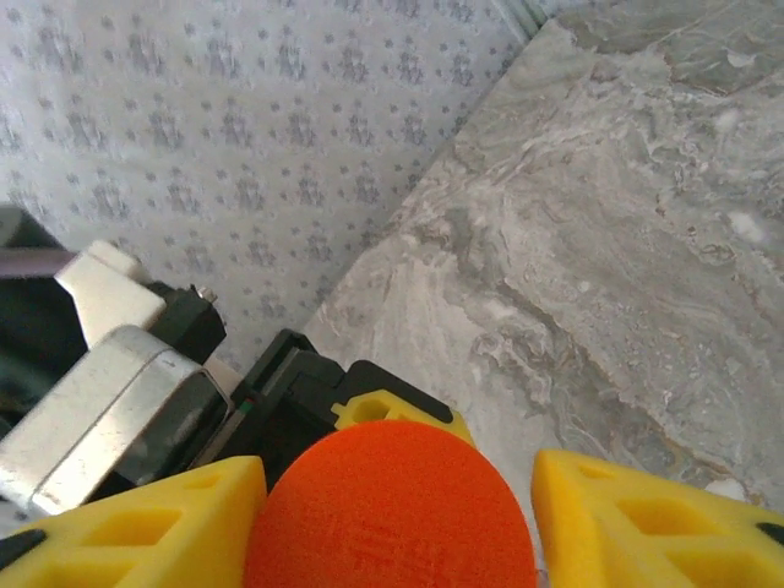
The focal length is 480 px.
depth reading for the cap at column 392, row 502: 8.2 cm.
